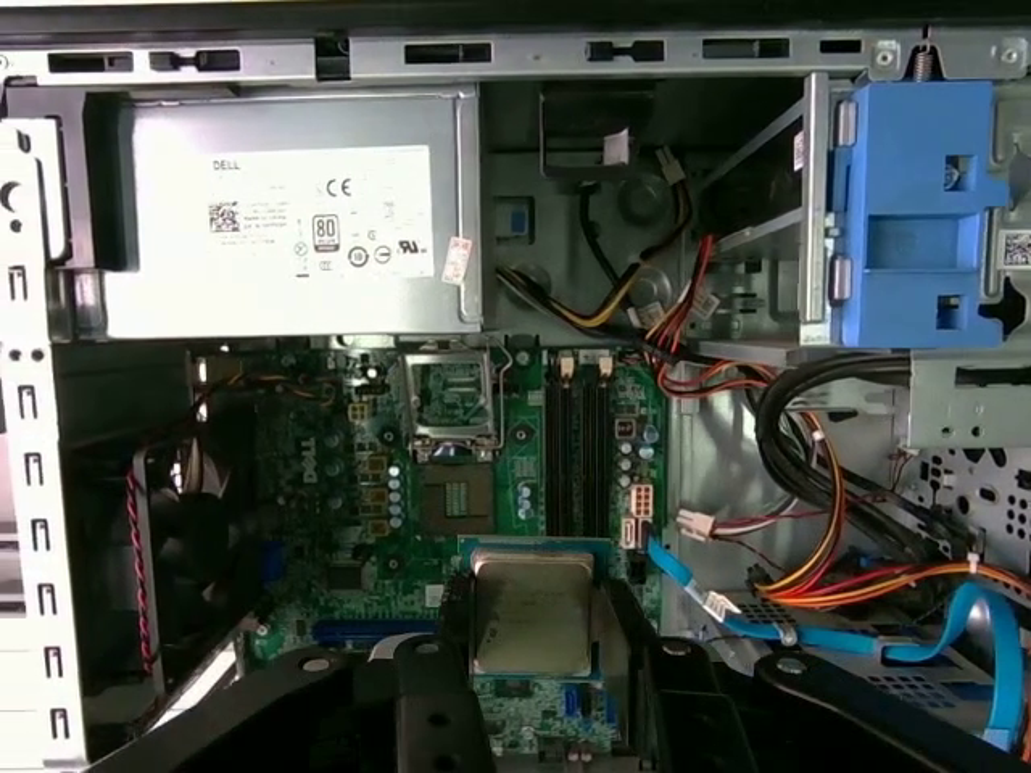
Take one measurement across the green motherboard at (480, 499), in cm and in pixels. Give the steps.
True span ≈ 22.3 cm
Edges: (273, 507), (665, 493)
Span in pixels = √((665 − 273)² + (507 − 493)²) = 392 px
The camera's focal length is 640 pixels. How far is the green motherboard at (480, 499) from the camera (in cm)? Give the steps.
Distance = focal length × true span ÷ span in pixels = 640 × 22.3 ÷ 392 = 36.4 cm
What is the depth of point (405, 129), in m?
0.21
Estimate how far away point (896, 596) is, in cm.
32.5
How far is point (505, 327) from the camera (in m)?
0.36
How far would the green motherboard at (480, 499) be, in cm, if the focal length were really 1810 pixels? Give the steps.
Distance = focal length × true span ÷ span in pixels = 1810 × 22.3 ÷ 392 = 103.0 cm
